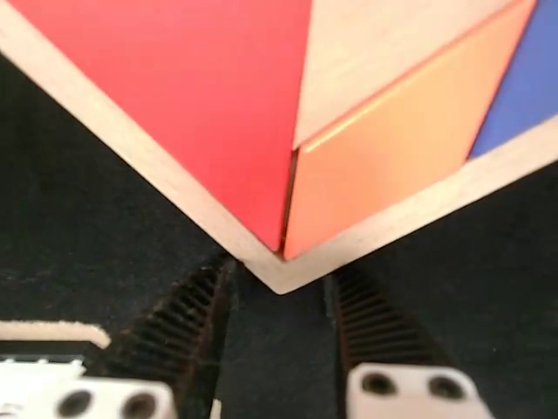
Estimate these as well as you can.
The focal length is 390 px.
| depth reading for point (x=120, y=294) | 0.14 metres |
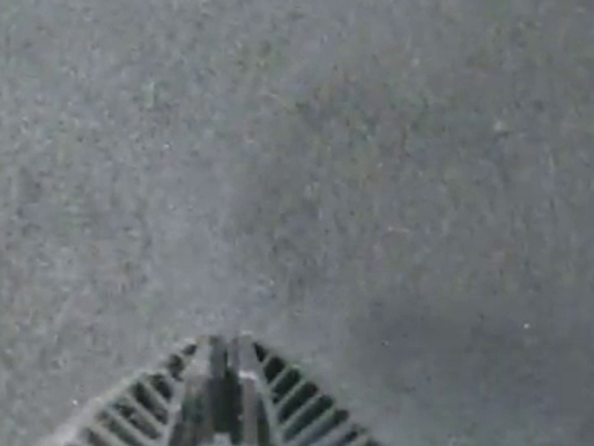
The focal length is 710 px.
| depth reading for point (x=199, y=230) | 0.15 metres |
